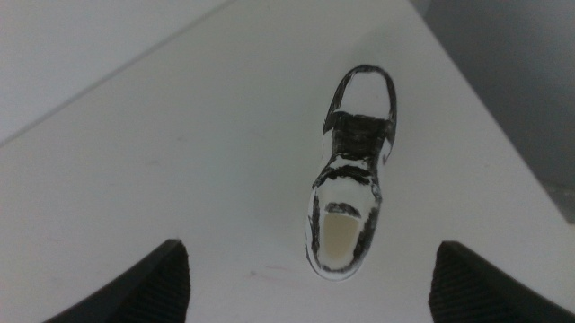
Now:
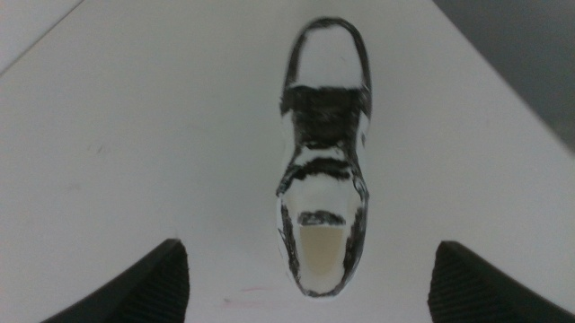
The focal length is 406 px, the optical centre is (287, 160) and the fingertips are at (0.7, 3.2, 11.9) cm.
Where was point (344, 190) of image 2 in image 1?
[364, 192]
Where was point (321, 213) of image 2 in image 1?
[344, 205]
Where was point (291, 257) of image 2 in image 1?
[314, 239]
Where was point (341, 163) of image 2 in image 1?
[364, 172]
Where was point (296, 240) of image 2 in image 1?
[320, 226]
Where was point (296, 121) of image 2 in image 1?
[335, 137]
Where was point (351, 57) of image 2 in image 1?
[383, 96]
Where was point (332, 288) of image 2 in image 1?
[342, 267]
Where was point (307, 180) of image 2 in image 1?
[337, 180]
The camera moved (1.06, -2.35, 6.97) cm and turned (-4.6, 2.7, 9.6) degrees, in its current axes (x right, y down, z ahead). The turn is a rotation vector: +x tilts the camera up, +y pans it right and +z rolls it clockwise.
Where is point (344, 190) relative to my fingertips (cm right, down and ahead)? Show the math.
In image 1: (364, 192)
Lens distortion: small
Without the rotation = (364, 192) rotated by (4.6, -2.7, -9.6) degrees = (346, 148)
Shift in y = 148 - 190 = -42 px
Pixels from centre = 148 - 160 = -12 px
Depth = (focal length * move down - pixels from centre * move ahead) / shift = (406 * (-2.35) - (-12) * 6.97) / (-42) = (-954.1 - (-83.64)) / (-42) = -870.46 / (-42) = 20.7 cm
Right of the camera = (x - centre x) * depth / focal length = (344 - 287) * 20.7 / 406 = 2.9 cm
Down from the camera = (y - centre y) * depth / focal length = (190 - 160) * 20.7 / 406 = 1.5 cm
From the fingertips = (right, down, depth) - fingertips = (2.9, 1.5, 20.7) - (0.7, 3.2, 11.9) = (2.2, -1.7, 8.8) cm
Would closing now pinch that exact spot? no
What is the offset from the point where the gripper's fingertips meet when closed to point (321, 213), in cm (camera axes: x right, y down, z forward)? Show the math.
In image 1: (344, 205)
Lens distortion: small
Without the rotation = (344, 205) rotated by (4.6, -2.7, -9.6) degrees = (328, 164)
Shift in y = 164 - 213 = -49 px
Pixels from centre = 164 - 160 = 4 px
Depth = (focal length * move down - pixels from centre * move ahead) / shift = (406 * (-2.35) - 4 * 6.97) / (-49) = (-954.1 - 27.88) / (-49) = -981.98 / (-49) = 20.0 cm
Right of the camera = (x - centre x) * depth / focal length = (321 - 287) * 20.0 / 406 = 1.7 cm
Down from the camera = (y - centre y) * depth / focal length = (213 - 160) * 20.0 / 406 = 2.6 cm
From the fingertips = (right, down, depth) - fingertips = (1.7, 2.6, 20.0) - (0.7, 3.2, 11.9) = (1.0, -0.6, 8.1) cm
Would closing now pinch that exact spot? no
